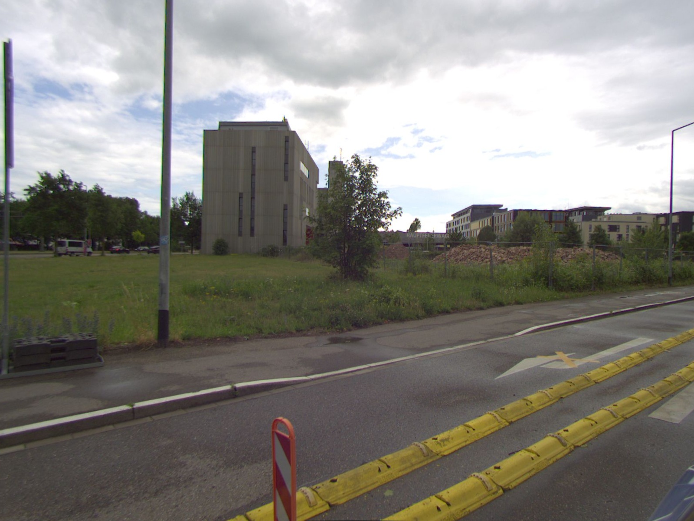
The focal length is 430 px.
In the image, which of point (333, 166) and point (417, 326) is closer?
point (417, 326)

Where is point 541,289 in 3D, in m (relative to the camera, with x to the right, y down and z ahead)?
(6.78, 0.98, 14.84)

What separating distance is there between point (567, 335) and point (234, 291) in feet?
27.9

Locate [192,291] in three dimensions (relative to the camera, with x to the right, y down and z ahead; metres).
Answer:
(-4.46, 0.85, 12.55)

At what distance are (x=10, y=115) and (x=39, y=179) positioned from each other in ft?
197

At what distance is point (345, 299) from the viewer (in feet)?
33.4

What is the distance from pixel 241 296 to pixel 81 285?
328 inches

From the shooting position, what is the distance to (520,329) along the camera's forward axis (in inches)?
349

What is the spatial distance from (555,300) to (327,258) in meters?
8.25

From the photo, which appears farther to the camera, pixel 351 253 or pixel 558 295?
pixel 351 253

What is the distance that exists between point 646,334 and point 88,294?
14.6 m

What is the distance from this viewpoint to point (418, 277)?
70.1 ft

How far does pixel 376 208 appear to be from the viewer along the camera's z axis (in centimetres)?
1738

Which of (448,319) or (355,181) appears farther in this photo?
(355,181)

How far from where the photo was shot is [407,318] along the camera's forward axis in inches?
385

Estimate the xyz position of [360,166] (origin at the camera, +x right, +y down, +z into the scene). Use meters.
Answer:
(0.58, -3.80, 17.95)

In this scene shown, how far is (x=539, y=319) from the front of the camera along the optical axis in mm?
9892

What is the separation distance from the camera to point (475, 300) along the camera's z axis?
11.8 meters

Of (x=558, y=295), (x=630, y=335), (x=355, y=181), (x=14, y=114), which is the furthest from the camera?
(x=355, y=181)

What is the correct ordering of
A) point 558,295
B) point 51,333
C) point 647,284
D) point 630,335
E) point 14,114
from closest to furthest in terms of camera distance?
point 14,114
point 51,333
point 630,335
point 558,295
point 647,284

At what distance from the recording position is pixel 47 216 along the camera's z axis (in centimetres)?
5344

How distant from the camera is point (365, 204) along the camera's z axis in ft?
57.8

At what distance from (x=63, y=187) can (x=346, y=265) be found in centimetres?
5098
